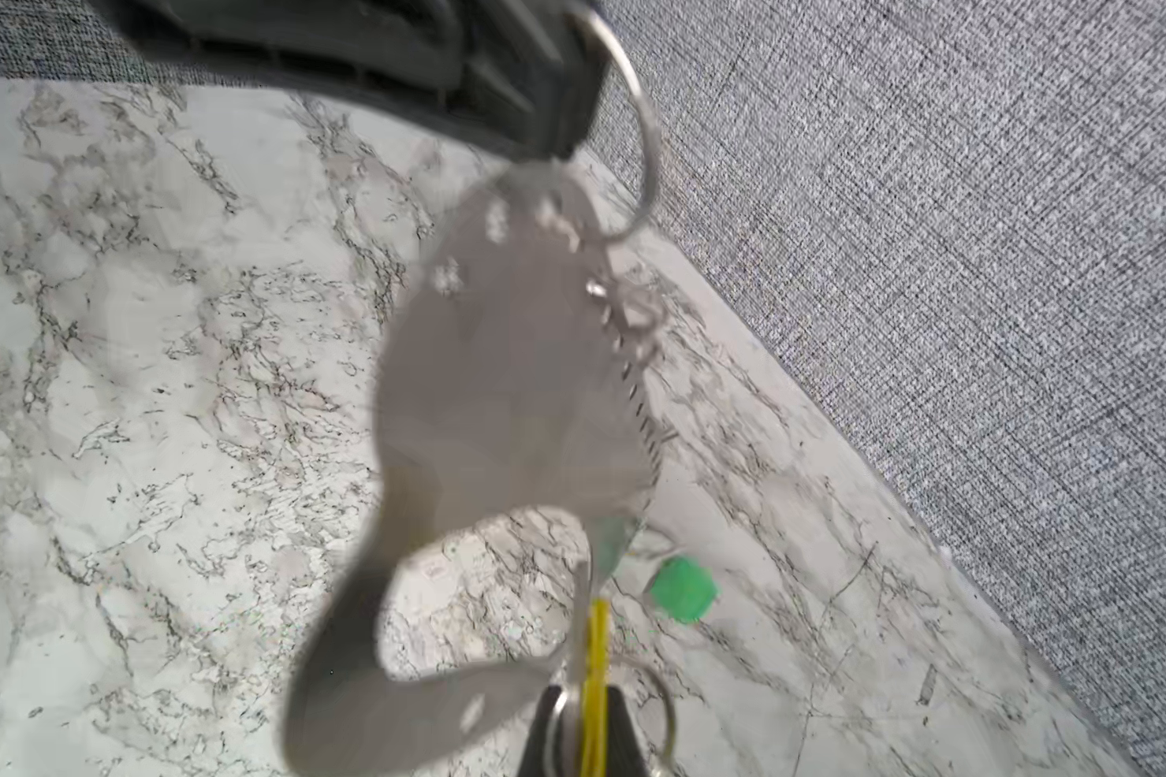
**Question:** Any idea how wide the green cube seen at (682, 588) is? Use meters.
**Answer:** 0.048

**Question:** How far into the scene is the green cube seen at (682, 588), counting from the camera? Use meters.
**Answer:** 0.415

